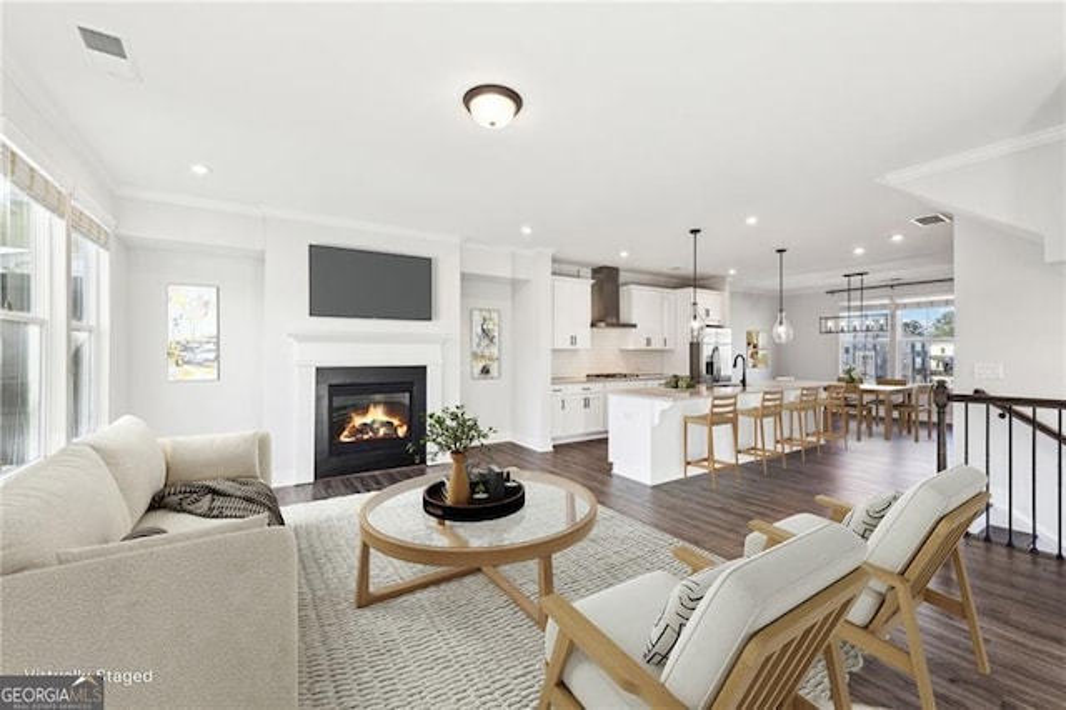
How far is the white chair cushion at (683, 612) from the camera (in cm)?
123.4
